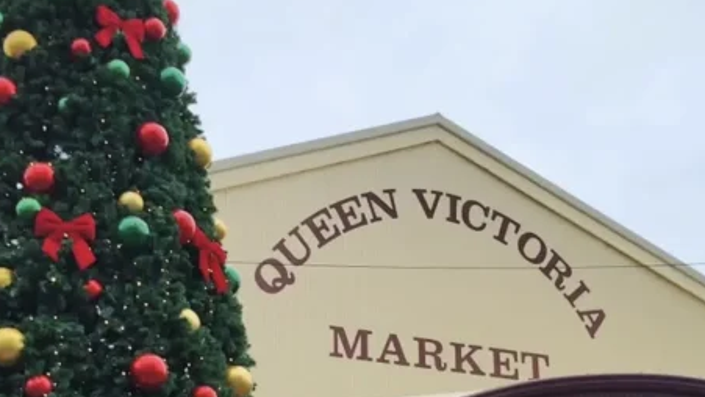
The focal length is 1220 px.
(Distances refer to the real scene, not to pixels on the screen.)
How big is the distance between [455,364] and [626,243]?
10.6 ft

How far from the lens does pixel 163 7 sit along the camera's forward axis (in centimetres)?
555

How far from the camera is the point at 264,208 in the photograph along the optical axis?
533 inches

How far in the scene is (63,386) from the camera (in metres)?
4.41

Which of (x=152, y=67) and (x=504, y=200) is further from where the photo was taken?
(x=504, y=200)

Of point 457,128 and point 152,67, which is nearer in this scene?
point 152,67

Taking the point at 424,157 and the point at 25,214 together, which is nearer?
the point at 25,214

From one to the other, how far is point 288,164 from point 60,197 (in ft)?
29.6

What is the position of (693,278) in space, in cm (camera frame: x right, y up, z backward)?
(450, -107, -1635)

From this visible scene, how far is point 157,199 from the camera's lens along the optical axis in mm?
4969

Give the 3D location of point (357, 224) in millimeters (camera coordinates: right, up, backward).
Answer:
(54, -299, -14198)

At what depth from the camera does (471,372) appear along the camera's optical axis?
1427 centimetres

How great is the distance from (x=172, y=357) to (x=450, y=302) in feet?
32.8

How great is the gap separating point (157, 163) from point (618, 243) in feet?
38.4

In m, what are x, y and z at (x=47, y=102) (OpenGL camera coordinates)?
(-1.27, 0.40, -5.06)

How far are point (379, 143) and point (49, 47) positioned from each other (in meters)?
9.65

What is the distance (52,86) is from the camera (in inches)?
200

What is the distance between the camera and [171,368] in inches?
185

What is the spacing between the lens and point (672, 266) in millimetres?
16227

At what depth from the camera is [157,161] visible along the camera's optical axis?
5.08 meters

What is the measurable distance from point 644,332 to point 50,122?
1204 cm
